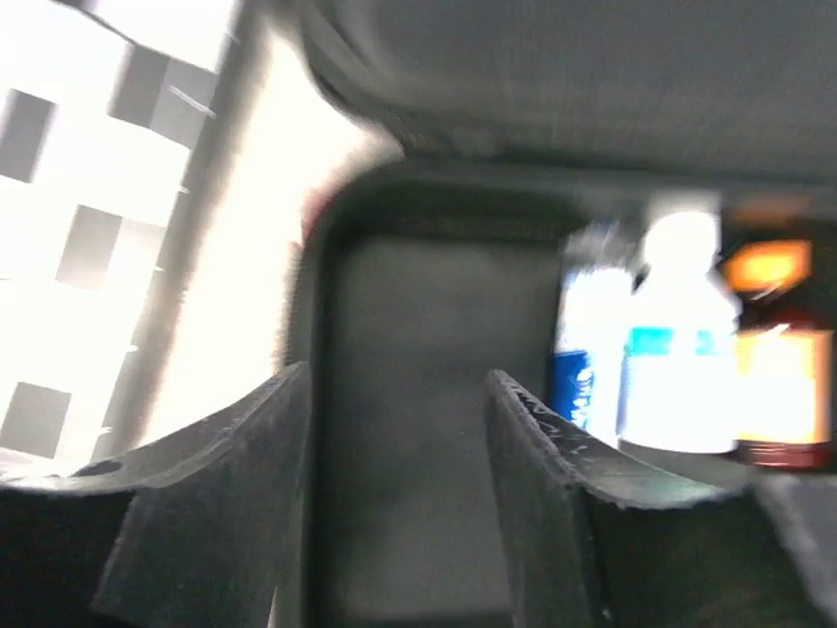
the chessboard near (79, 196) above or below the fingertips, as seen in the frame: above
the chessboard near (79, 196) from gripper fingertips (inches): 6.2
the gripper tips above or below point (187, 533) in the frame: above
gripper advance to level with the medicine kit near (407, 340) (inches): 2.5
